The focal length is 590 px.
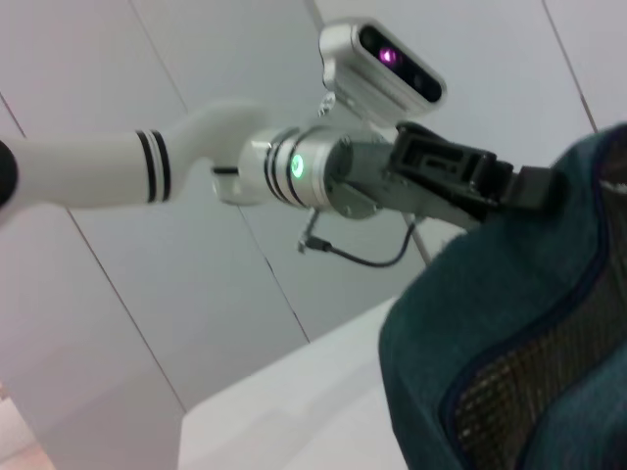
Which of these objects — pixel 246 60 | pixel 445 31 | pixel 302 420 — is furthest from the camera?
pixel 246 60

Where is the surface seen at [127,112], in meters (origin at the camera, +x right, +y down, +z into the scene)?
(-0.434, -0.282, 1.347)

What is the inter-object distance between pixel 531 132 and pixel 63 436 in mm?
1268

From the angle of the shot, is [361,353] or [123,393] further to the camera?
[123,393]

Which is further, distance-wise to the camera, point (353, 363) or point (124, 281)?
point (124, 281)

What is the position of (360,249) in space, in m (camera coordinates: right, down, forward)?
(0.096, 0.030, 1.429)

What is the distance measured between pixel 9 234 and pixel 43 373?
1.095 feet

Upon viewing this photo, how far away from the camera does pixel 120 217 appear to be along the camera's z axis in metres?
1.38

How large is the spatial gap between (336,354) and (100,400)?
0.93m

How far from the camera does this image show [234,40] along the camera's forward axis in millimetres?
1340

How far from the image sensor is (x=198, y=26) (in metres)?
1.33

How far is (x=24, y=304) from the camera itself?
1.38m

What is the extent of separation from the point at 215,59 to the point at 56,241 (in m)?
0.55

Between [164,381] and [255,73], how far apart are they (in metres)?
0.76

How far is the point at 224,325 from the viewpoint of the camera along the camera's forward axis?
1.43 metres

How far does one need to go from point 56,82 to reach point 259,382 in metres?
0.94

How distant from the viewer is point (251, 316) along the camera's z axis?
143.2 centimetres

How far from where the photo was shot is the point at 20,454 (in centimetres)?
268.8

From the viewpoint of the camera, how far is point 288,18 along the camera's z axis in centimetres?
133.9

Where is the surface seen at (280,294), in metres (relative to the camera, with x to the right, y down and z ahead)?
(-0.095, 0.139, 1.430)

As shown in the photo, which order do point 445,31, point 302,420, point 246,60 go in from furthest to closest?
point 246,60
point 445,31
point 302,420

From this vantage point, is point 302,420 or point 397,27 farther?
point 397,27

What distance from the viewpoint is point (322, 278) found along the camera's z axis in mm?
1433
